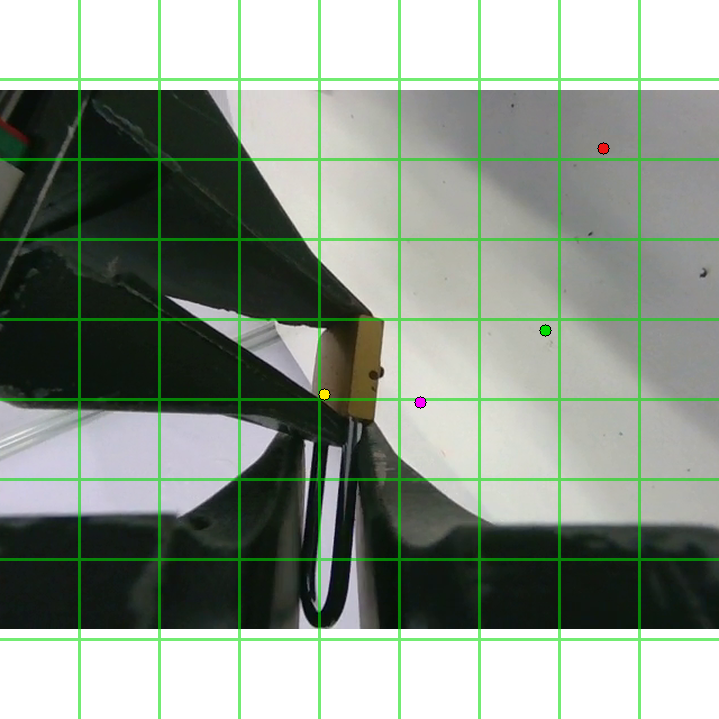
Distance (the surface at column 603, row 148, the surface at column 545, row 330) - 10.0 centimeters.
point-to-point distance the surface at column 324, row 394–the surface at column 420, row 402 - 34.1 centimeters.
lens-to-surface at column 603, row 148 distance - 19.6 centimeters.
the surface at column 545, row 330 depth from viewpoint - 26.9 centimeters.
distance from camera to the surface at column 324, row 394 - 12.8 centimeters.
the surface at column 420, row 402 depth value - 46.0 centimeters.
